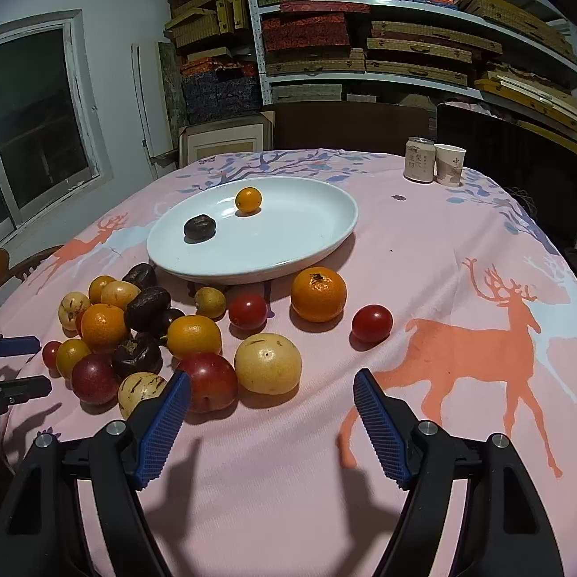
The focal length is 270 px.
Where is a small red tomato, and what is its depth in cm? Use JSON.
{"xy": [372, 323], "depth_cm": 18.5}
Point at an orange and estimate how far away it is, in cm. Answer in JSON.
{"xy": [317, 287], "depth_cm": 20.1}
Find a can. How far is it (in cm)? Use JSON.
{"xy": [418, 149], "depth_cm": 42.3}
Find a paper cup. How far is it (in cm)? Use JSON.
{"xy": [450, 157], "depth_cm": 40.6}
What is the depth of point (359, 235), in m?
0.316
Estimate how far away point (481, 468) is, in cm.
5.4
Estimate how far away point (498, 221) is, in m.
0.305
